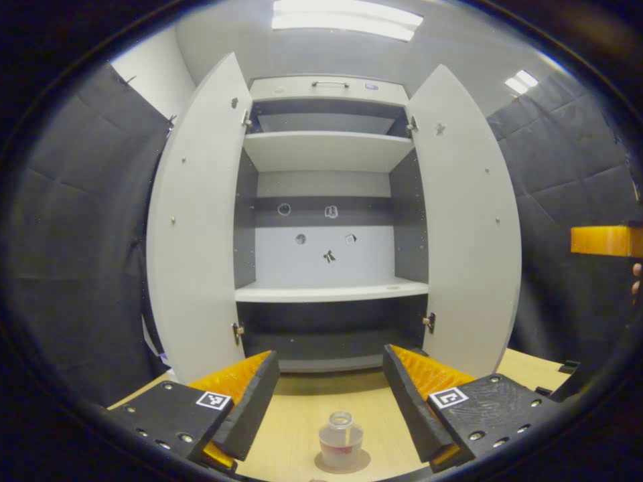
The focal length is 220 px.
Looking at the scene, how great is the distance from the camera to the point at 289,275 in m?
0.677

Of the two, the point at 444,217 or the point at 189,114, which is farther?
the point at 444,217

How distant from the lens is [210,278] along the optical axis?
0.367 metres

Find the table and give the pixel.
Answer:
(297, 416)

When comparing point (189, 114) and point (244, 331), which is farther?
point (244, 331)

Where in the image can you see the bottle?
(341, 439)

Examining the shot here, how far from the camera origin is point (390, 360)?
0.122 meters

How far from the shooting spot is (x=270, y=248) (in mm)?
686

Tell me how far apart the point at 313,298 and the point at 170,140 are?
0.440 metres

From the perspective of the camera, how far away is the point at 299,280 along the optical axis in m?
0.676

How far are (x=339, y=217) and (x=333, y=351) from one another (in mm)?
476

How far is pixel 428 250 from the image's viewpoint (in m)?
0.498

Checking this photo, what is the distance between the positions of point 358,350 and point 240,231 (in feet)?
1.642

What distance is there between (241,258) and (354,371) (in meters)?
0.544

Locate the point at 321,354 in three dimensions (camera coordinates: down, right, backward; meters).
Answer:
(0.348, 0.000, -0.505)

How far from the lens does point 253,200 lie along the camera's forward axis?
0.671 m

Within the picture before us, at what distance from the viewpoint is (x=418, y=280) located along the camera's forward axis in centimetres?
54.9

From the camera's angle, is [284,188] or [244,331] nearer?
[244,331]

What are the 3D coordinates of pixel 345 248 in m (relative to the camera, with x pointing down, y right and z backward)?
(0.029, 0.078, -0.699)

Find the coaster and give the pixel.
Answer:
(360, 462)
